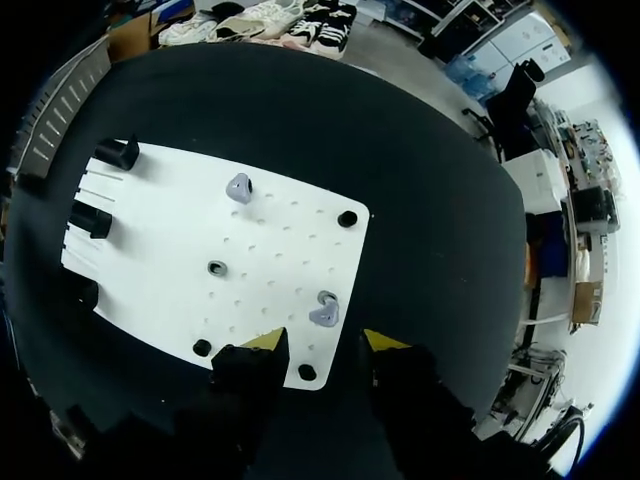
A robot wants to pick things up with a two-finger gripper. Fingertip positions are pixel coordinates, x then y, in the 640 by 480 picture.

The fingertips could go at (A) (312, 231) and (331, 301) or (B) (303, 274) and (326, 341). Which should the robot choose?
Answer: B

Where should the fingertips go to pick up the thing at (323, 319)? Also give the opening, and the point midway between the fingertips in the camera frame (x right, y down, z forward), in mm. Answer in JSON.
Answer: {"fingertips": [[312, 283], [319, 331]], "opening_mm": 36, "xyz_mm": [-6, 40, 144]}

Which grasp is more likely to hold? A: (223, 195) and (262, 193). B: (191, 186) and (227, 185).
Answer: A

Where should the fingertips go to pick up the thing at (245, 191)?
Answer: [[218, 198], [267, 199]]

